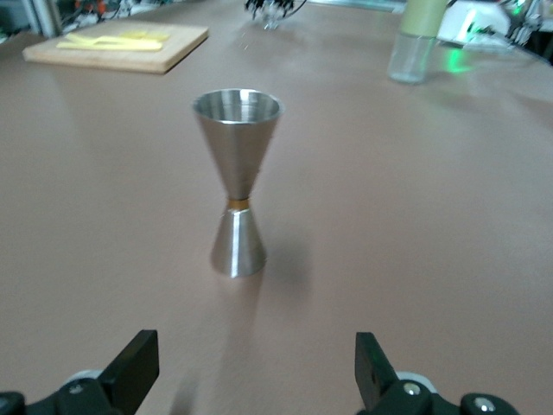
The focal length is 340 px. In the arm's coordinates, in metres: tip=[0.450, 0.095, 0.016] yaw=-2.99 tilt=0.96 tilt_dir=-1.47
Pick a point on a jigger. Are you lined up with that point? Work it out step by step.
Jigger: at (244, 142)
Spot straight below the gripper: (257, 366)
Gap right in the image ≈ -0.010 m
Gap up in the image ≈ 0.064 m
Image right, in the arm's axes = (cos(yaw), sin(yaw)) = (cos(-2.99), sin(-2.99)) = (-0.989, -0.151)
Image up, in the arm's axes = (-sin(yaw), cos(yaw)) = (0.151, -0.989)
Move = gap right × image right + gap up × image up = -0.010 × (-0.989, -0.151) + 0.064 × (0.151, -0.989) = (0.020, -0.062) m
New position = tip + move = (0.450, 0.095) + (0.020, -0.062) = (0.470, 0.033) m
Length of the move = √(0.020² + (-0.062)²) = 0.065 m
Lined up (within 0.02 m)? 0.065 ≥ 0.02, so no
